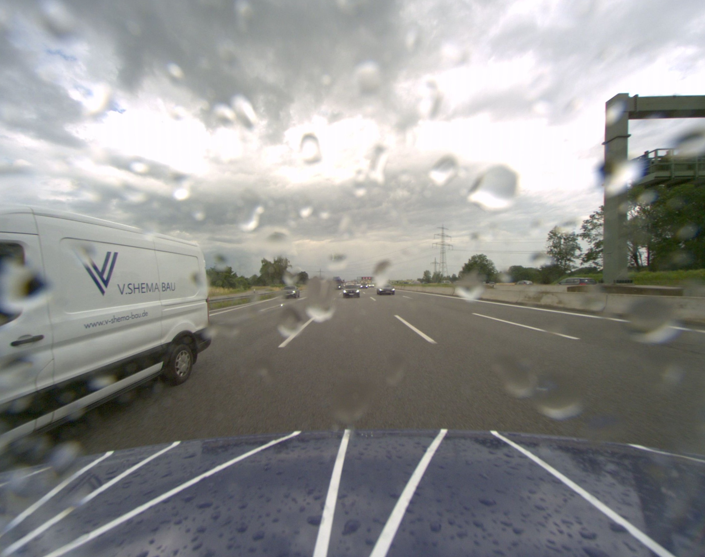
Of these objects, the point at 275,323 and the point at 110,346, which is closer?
the point at 110,346

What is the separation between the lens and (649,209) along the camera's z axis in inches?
2685

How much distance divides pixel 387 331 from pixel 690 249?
9467 cm

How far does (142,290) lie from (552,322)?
12.4 meters

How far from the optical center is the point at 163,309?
4.15 meters

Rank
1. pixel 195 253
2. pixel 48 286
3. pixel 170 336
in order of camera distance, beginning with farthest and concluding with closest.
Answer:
pixel 195 253
pixel 170 336
pixel 48 286

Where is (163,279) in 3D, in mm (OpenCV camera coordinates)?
(-2816, 24, 4177)

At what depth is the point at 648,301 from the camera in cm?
1019

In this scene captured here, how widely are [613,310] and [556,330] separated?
4702mm

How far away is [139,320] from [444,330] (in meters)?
8.41

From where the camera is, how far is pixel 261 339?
8.72m

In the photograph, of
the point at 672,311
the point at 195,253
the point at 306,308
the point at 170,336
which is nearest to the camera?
the point at 170,336

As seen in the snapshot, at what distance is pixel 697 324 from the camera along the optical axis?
339 inches

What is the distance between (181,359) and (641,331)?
12066 mm

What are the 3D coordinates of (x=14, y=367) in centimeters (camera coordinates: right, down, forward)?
(-275, 72, 225)

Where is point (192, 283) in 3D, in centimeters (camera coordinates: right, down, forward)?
(-286, 8, 502)

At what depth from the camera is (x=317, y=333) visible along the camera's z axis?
9.56 m

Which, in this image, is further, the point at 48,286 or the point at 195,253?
the point at 195,253

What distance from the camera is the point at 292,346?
763 centimetres

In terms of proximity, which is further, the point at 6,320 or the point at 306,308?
the point at 306,308

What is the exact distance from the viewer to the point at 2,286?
2.40 metres

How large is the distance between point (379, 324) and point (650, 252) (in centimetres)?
8891

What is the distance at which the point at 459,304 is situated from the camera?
60.9 feet
